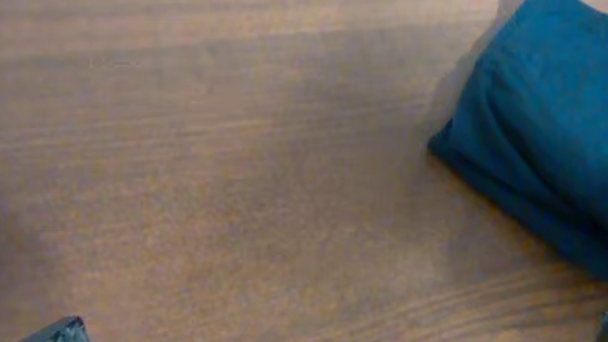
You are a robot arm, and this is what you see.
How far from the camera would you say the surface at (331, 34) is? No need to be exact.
About 43 centimetres.
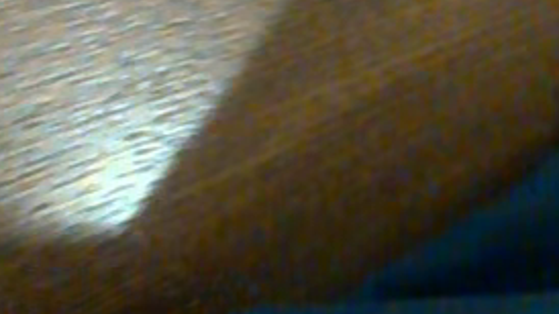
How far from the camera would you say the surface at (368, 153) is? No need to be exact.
About 13 centimetres.
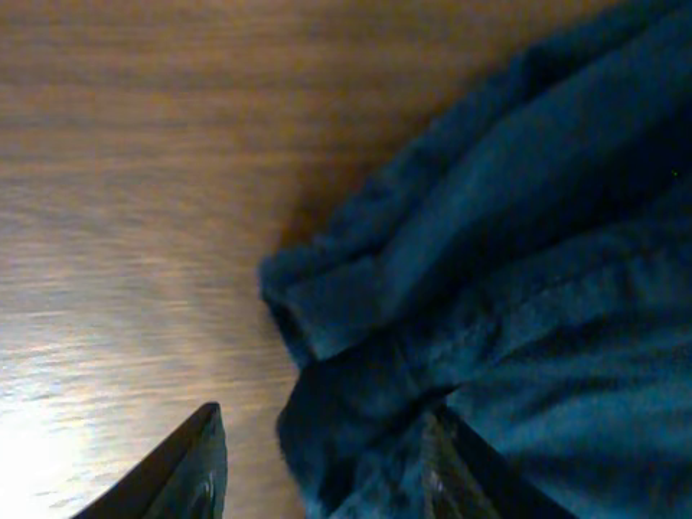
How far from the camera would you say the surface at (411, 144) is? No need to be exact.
About 10 centimetres.
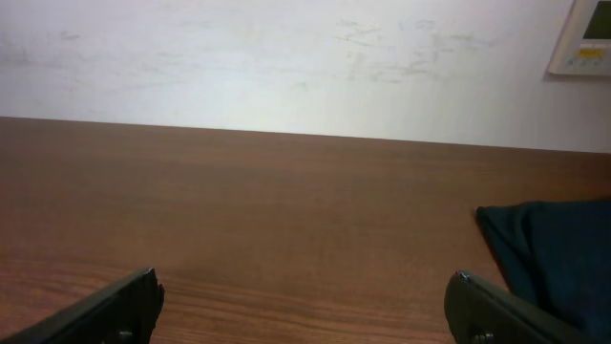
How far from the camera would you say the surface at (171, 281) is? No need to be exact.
About 31 centimetres.
